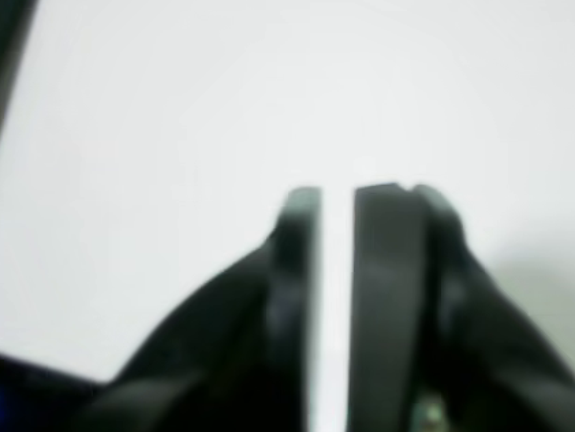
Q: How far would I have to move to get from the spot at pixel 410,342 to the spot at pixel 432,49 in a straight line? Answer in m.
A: 0.12
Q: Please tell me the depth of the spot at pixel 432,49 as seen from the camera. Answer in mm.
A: 187
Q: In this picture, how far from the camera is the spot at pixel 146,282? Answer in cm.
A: 20
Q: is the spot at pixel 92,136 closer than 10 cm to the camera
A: No
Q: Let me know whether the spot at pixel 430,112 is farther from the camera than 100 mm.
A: Yes
